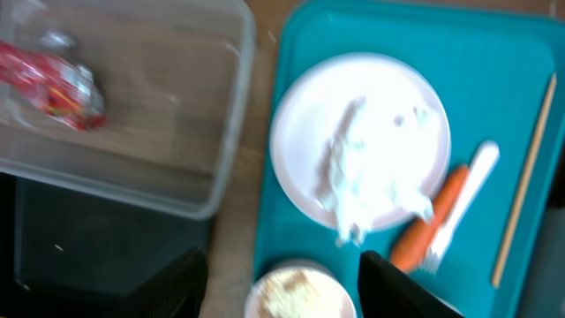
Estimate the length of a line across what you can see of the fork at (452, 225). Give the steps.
Real size ≈ 16.6 cm
Edge pixels: (429, 272), (494, 142)
Size in the image = √((494 - 429)² + (272 - 142)²) = 145 px
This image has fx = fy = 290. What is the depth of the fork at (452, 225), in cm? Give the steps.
Depth = focal length · real size / size in the image = 290 · 16.6 / 145 = 33.2 cm
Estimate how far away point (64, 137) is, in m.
0.35
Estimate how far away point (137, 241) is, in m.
0.36
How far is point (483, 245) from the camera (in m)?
0.33
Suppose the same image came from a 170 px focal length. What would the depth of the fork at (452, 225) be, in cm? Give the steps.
Depth = focal length · real size / size in the image = 170 · 16.6 / 145 = 19.5 cm
